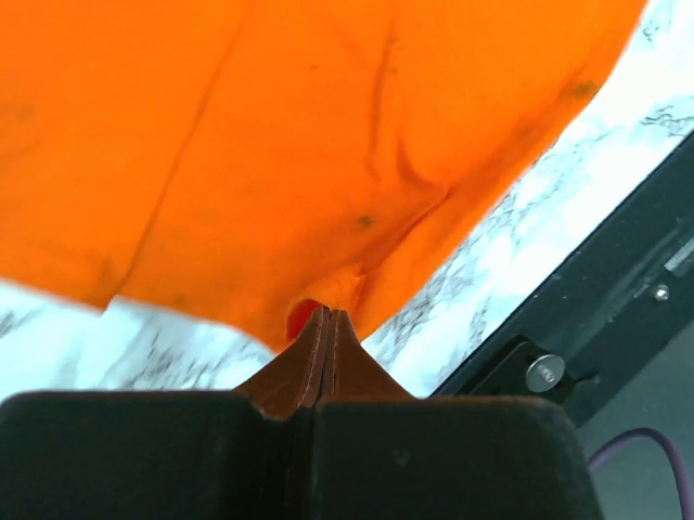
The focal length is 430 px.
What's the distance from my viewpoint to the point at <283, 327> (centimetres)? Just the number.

23.9

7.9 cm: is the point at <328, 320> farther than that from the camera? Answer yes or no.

Yes

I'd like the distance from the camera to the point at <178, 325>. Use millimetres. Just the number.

228

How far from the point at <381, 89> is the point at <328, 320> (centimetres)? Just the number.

12.7

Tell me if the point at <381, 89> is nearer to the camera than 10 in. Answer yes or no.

Yes

